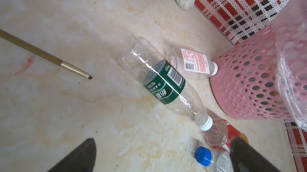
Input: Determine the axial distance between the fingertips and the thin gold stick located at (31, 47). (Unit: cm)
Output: 11.9 cm
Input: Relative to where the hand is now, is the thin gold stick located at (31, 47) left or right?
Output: left
